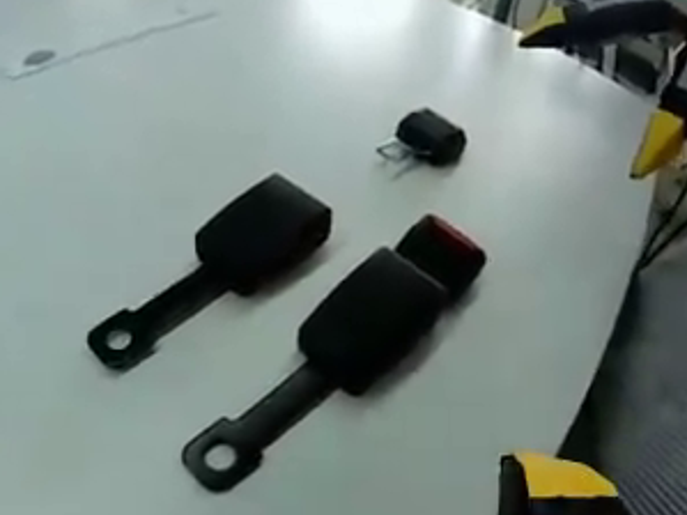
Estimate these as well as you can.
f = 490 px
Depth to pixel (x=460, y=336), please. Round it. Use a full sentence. From where the picture was taken, pixel (x=460, y=336) is about 11 in away.
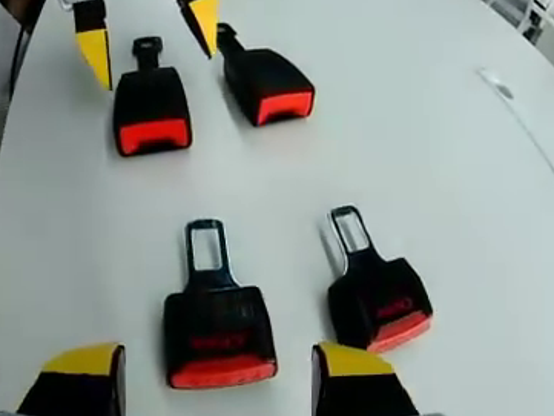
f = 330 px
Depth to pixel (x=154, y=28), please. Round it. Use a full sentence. From where the picture was taken, pixel (x=154, y=28) is about 12 in away.
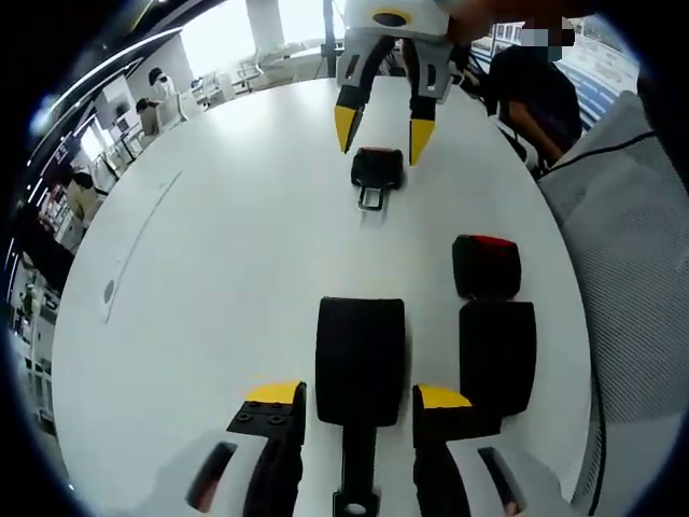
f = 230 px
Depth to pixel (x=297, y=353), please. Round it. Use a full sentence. From where the picture was taken, pixel (x=297, y=353) is about 6 in away.
